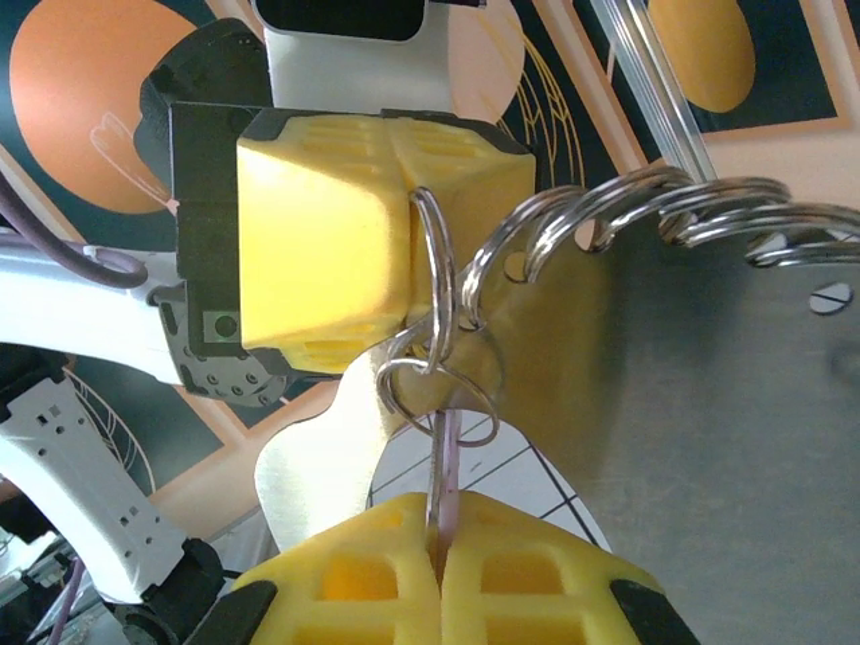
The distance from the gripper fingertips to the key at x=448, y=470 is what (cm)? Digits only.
2.0

